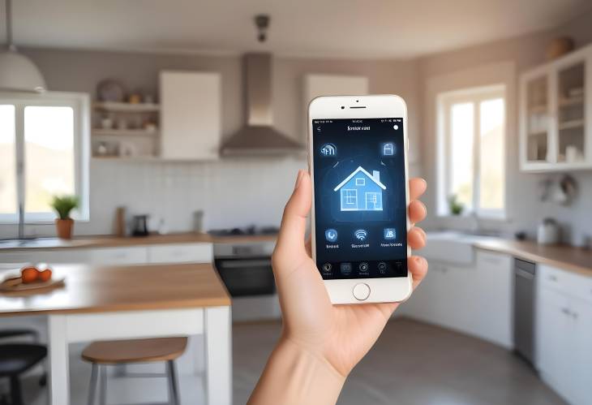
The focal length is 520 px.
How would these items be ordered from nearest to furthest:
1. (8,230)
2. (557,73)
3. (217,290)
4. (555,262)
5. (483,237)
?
(8,230) → (217,290) → (555,262) → (557,73) → (483,237)

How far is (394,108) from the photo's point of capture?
0.95m

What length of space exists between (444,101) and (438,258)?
1514 millimetres

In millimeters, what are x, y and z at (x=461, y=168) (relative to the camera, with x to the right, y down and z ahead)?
(1487, -305, 4652)

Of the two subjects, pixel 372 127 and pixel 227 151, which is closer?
pixel 372 127

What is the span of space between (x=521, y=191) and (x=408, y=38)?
5.00ft

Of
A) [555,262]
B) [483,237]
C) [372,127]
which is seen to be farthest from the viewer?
[483,237]

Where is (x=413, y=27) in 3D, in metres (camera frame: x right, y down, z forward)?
(0.88, -1.31, 3.89)

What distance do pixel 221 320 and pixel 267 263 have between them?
2331 mm

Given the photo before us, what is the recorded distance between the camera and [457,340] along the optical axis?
12.7ft

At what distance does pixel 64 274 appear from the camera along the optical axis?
89.4 inches

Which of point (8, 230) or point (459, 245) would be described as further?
point (459, 245)

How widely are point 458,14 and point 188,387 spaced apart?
9.79ft

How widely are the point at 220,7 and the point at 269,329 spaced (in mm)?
2464

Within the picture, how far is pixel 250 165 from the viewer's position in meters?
4.71

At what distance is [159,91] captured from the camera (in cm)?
438

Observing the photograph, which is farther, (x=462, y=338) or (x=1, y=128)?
(x=462, y=338)

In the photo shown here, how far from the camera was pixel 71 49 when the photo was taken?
4238 millimetres

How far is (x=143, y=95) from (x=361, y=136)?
12.8 feet

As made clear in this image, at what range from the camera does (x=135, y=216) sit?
13.9ft

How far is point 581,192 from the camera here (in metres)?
3.53

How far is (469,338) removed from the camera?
3.91 meters

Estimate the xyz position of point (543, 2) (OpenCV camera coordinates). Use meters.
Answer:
(1.60, -1.29, 3.35)
